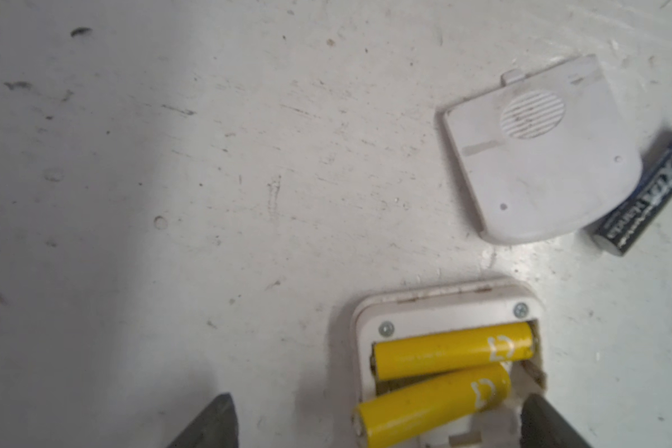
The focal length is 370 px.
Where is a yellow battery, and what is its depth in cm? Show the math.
Location: (393, 418)
Opposite edges: (357, 432), (508, 373)
Span in pixels = sqrt((508 - 357)^2 + (432 - 373)^2) = 162 px
True span ≈ 4.1 cm
Distance from the camera = focal length * true span / span in pixels = 370 * 4.1 / 162 = 9.4 cm
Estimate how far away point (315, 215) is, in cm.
10.7
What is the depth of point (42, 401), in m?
0.103
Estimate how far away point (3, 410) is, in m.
0.102
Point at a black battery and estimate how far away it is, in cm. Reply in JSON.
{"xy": [623, 225], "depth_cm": 10.6}
